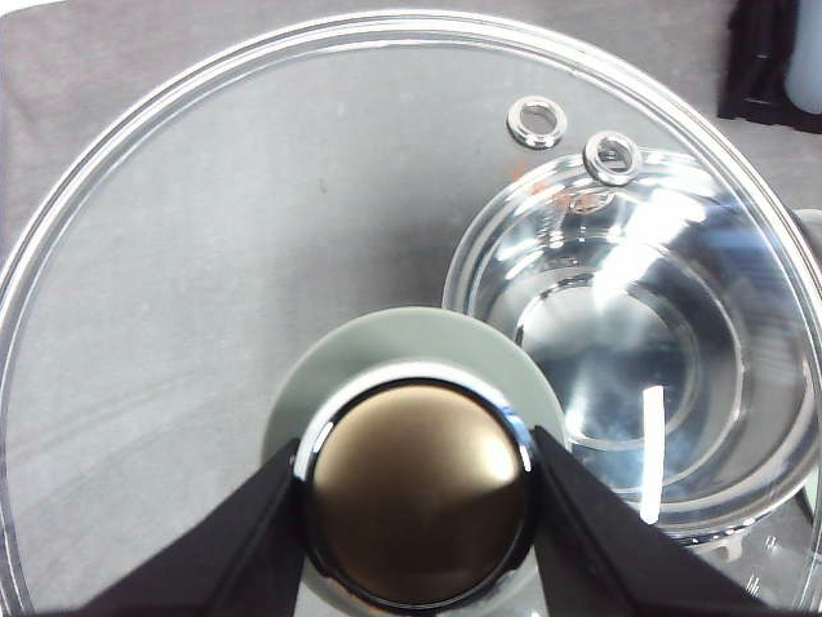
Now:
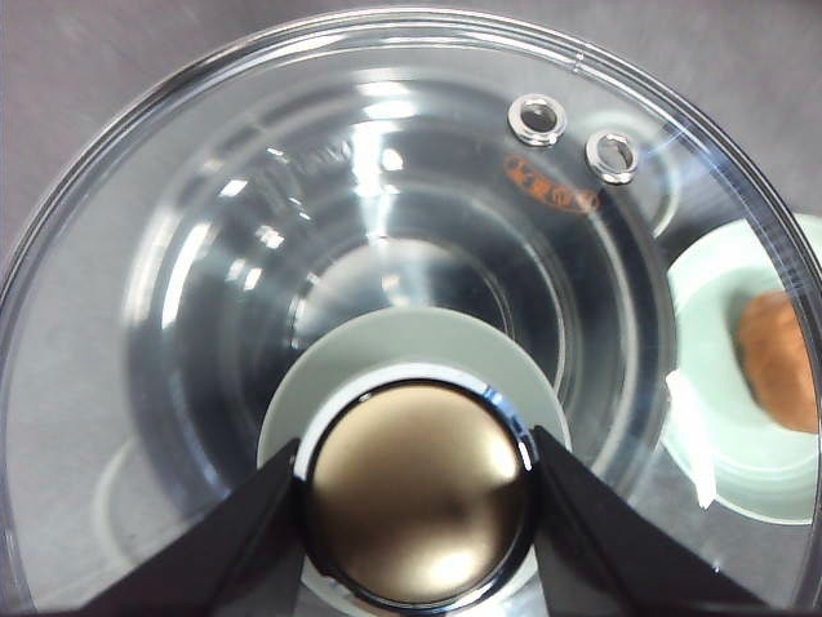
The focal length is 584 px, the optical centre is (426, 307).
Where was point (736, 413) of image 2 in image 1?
out of view
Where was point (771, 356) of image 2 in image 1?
out of view
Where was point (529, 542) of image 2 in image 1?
on the gripper
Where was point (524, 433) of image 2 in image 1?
moved
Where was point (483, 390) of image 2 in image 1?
moved
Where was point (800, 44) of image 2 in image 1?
out of view
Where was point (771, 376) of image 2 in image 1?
out of view
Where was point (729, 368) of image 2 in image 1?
out of view
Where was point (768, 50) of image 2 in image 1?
out of view
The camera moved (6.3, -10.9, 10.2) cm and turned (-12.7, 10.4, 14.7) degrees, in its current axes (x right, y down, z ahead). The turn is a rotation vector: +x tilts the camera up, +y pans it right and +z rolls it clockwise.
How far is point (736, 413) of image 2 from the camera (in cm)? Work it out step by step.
In image 1: out of view, so can't triangulate
Depth ≈ 40.3 cm
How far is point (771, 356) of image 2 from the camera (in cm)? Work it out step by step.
In image 1: out of view, so can't triangulate
Depth ≈ 37.3 cm
